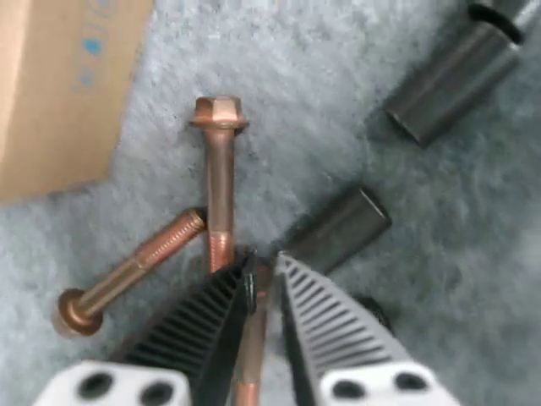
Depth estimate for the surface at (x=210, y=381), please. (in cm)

Approximately 9 cm.

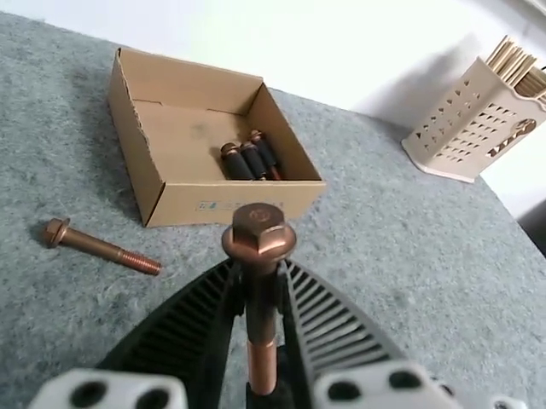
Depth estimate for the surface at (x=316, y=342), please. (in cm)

Approximately 9 cm.

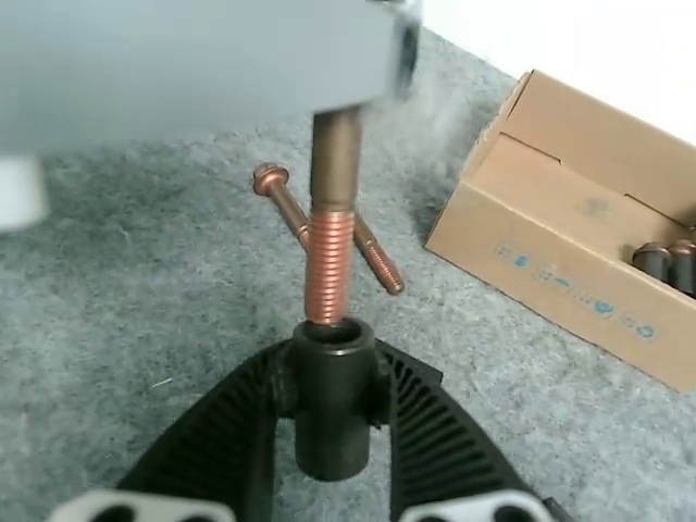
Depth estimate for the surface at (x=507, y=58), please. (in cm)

Approximately 44 cm.

